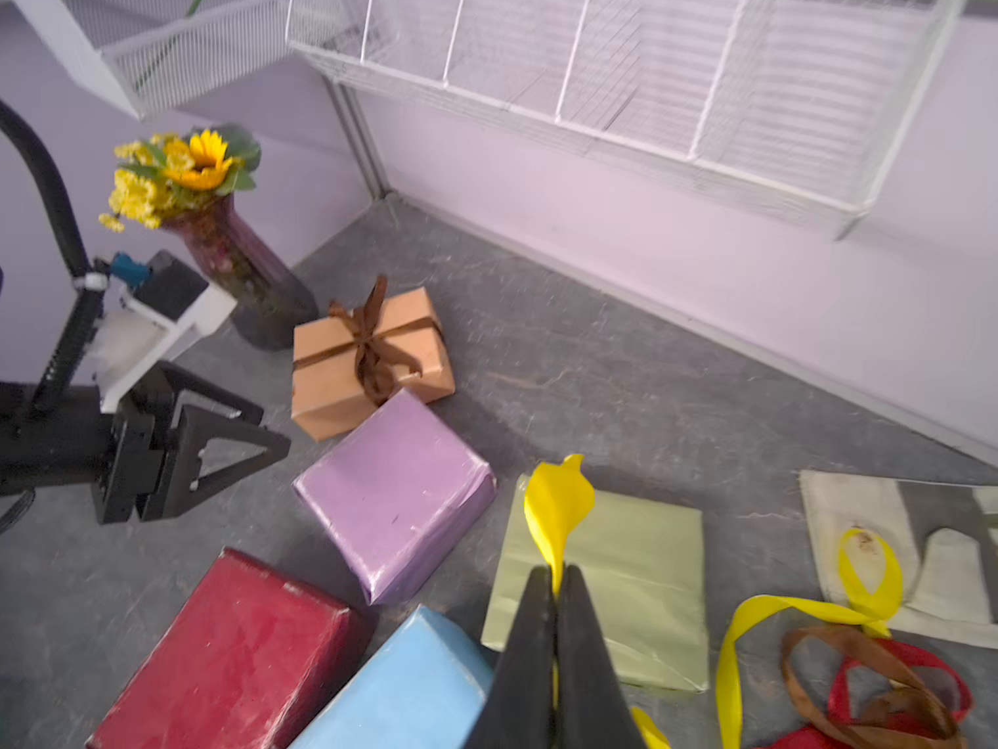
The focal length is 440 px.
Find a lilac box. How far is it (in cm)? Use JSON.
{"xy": [399, 490], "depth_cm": 40.7}
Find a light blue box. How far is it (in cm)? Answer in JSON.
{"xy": [412, 701], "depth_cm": 31.5}
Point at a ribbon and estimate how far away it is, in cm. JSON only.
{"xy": [377, 356], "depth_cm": 51.5}
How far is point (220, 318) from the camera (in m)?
0.280
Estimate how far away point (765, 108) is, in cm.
39.3
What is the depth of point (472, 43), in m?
0.517
